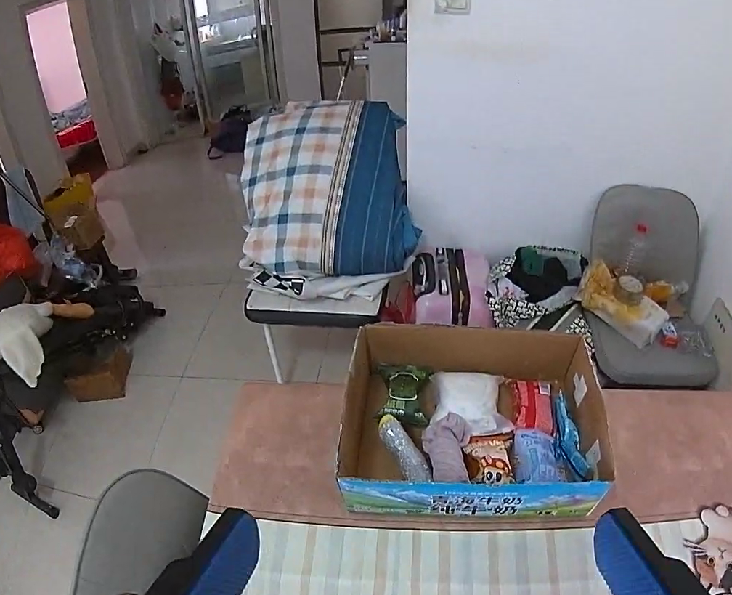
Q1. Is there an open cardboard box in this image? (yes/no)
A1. Yes

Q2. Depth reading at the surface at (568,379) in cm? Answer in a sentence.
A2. It's about 66.2 centimetres away.

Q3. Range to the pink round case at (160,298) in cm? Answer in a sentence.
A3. I can't answer that: there isn't a pink round case in the photo.

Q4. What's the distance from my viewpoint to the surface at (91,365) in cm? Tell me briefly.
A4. About 174.8 centimetres from the camera.

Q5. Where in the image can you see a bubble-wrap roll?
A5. (404,451)

